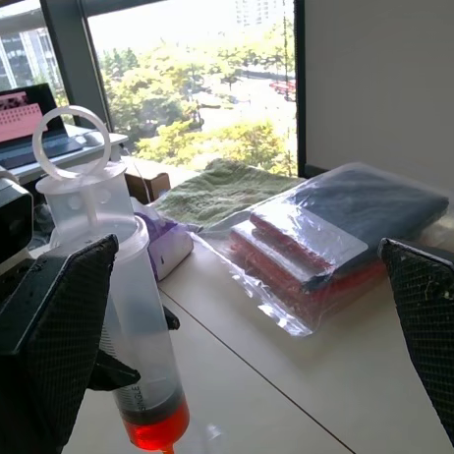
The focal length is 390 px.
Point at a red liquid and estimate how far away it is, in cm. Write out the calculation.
Location: (159, 436)
Edge pixels: (131, 440), (189, 418)
Span in pixels = √((189 − 131)² + (440 − 418)²) = 62 px
Real span ≈ 3.6 cm
Distance = focal length × real span / span in pixels = 390 × 3.6 / 62 = 22.6 cm
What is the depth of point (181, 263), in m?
0.574
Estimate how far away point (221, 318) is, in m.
0.460
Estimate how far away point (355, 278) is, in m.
0.453
